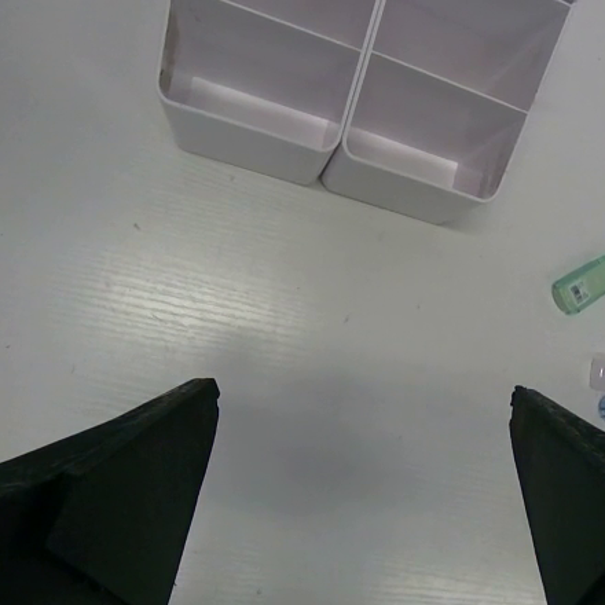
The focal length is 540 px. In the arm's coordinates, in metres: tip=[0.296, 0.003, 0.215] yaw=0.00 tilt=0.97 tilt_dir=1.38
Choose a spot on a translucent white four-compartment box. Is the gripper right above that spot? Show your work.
Translucent white four-compartment box: pixel (411, 90)
Going straight down, the gripper lands at: (286, 380)
Offset right in the picture ≈ 0.056 m
Offset up in the picture ≈ 0.159 m
Picture right, in the arm's axes = (cos(yaw), sin(yaw)) = (cos(0.00), sin(0.00)) = (1.000, 0.000)
Picture up, in the arm's axes = (-sin(yaw), cos(yaw)) = (0.000, 1.000)
Move = offset right × picture right + offset up × picture up = 0.056 × (1.000, 0.000) + 0.159 × (0.000, 1.000) = (0.056, 0.159) m
Goal = tip + move = (0.296, 0.003) + (0.056, 0.159) = (0.352, 0.162) m
Distance to move = √(0.056² + 0.159²) = 0.169 m
Lined up (within 0.02 m)? 0.169 ≥ 0.02, so no
